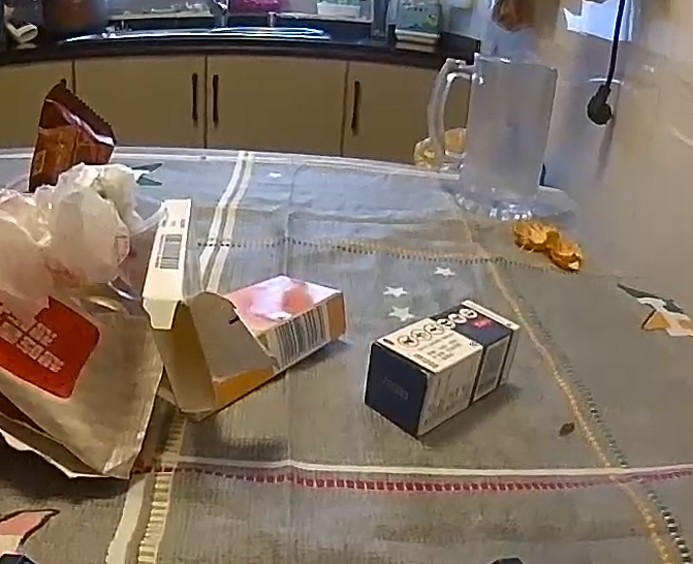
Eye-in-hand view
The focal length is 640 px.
Estimate the real-world distance between point 73,420 and point 31,76. I need it in cm. It's about 167.0 cm.
Estimate the real-world distance between point 221,544 and point 468,331. I need it in cm. It's about 15.6 cm.
Estimate the real-world distance between point 331,299 and point 202,99. I need it in cm. It's about 143.5 cm.
How far off is point 221,544 from whoever took this picture (cm)? 20.1 cm or so.
What depth does the camera see point 73,420 at (cm)? I'd estimate 21.3 cm.
is the camera less than 70 cm away from point 31,76
Write 1 for yes and 0 for no. 0
